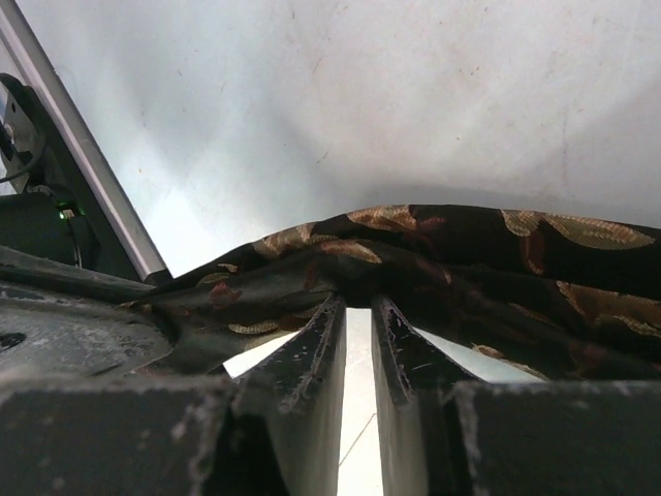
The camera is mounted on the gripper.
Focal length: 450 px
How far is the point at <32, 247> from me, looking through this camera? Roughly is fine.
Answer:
roughly 24 cm
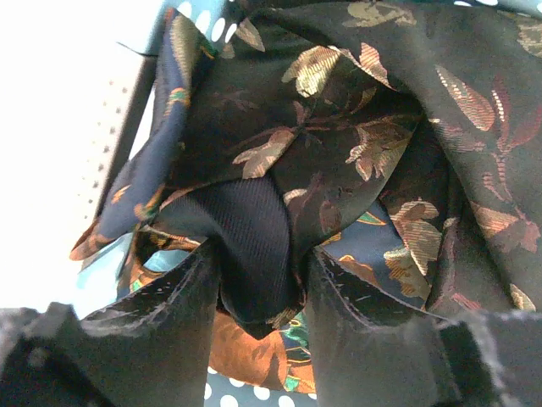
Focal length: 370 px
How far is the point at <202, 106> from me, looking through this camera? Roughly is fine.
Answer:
roughly 13 cm
